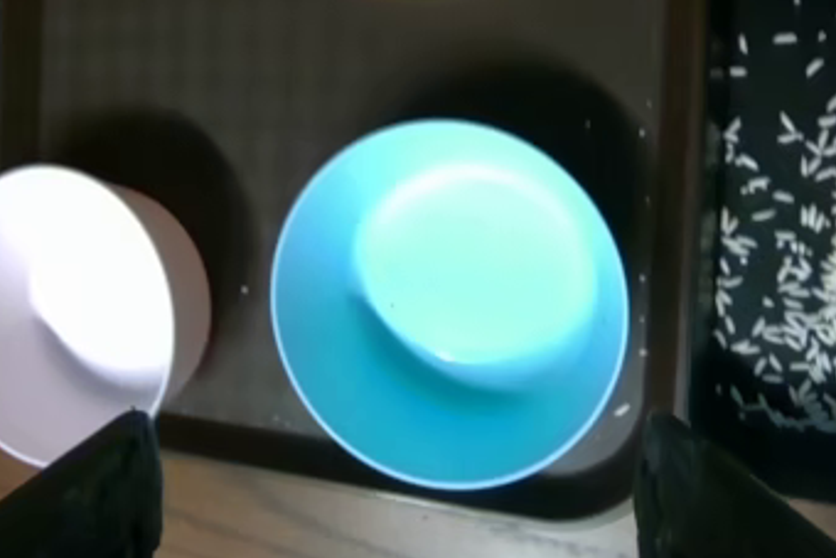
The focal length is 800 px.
- How should the gripper move laterally to back off from the light blue bowl located at (448, 276): to the right or to the left?
- left
- As seen in the frame, on which horizontal side of the fingertips is the brown tray located at (202, 62)?
- left
- Moving the gripper 4 in ahead, are its fingertips carried past the light blue bowl located at (448, 276)? Write 1 for yes and 0 for no.
- 0
- For moving the light blue bowl located at (448, 276) to the brown tray located at (202, 62), state the direction in the image: up or down.
- up
- After the gripper moves 5.8 in in its pointing direction, are the fingertips short of the point level with the brown tray located at (202, 62)? Write 1 for yes and 0 for no.
- 1
